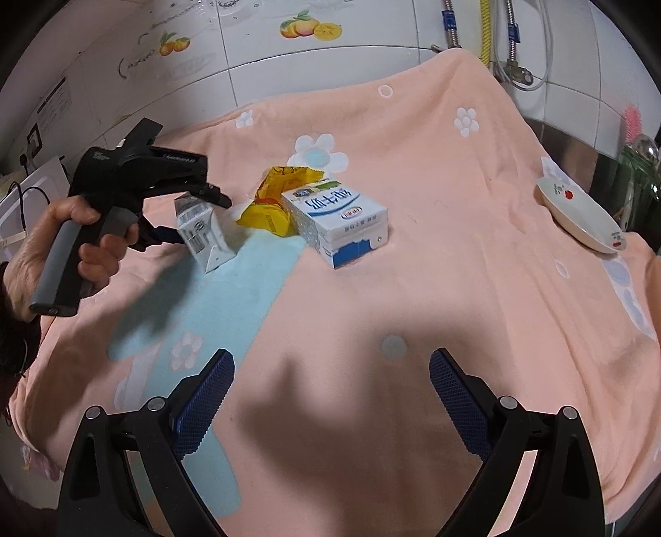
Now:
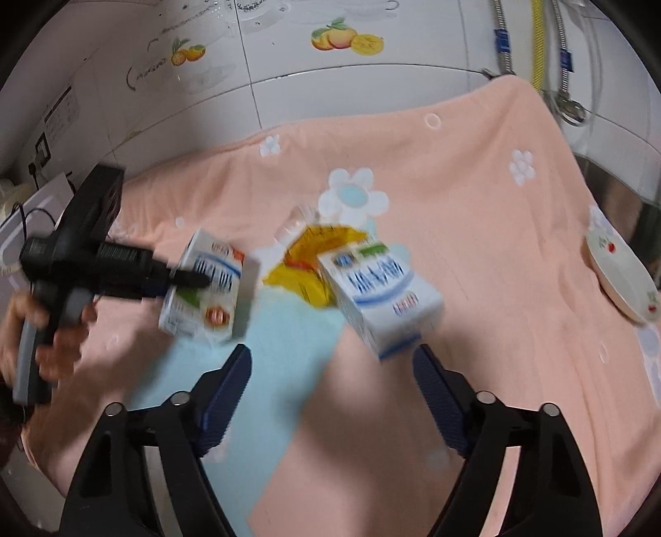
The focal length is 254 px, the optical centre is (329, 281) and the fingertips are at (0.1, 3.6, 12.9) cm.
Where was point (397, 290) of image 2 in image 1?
[345, 205]
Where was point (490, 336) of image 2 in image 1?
[437, 248]
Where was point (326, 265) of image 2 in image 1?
[288, 197]
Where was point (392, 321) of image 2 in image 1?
[340, 224]
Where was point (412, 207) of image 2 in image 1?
[369, 163]
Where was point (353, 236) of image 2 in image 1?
[311, 174]
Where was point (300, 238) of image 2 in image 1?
[266, 178]
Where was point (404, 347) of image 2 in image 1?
[356, 257]
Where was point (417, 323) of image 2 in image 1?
[364, 227]
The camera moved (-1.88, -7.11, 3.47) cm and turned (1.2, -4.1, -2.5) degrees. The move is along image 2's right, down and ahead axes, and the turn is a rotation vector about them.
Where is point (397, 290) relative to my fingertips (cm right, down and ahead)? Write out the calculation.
In image 1: (345, 205)
Lens distortion: small
Corrected for the turn = (345, 205) rotated by (-1.2, 4.1, 2.5) degrees = (366, 211)
Shift in y = 211 - 290 = -79 px
Pixels from centre = 211 - 281 = -70 px
Depth = (focal length * move down - pixels from centre * move ahead) / shift = (254 * (-7.11) - (-70) * 3.47) / (-79) = (-1805.94 - (-242.9)) / (-79) = -1563.04 / (-79) = 19.8 cm
Right of the camera = (x - centre x) * depth / focal length = (397 - 329) * 19.8 / 254 = 5.3 cm
Down from the camera = (y - centre y) * depth / focal length = (290 - 281) * 19.8 / 254 = 0.7 cm
Offset = (right, down, depth) - fingertips = (5.3, 0.7, 19.8) - (0.1, 3.6, 12.9) = (5.2, -2.9, 6.9) cm
Between the fingers? no
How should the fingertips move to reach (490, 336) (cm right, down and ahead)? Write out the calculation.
In image 1: (437, 248)
Lens distortion: too large to triangulate
Depth by eye: about 18.9 cm
Right of the camera: about 14.2 cm
Down from the camera: about 4.9 cm
Offset = (right, down, depth) - fingertips = (14.2, 4.9, 18.9) - (0.1, 3.6, 12.9) = (14.1, 1.3, 6.0) cm
Between the fingers? no
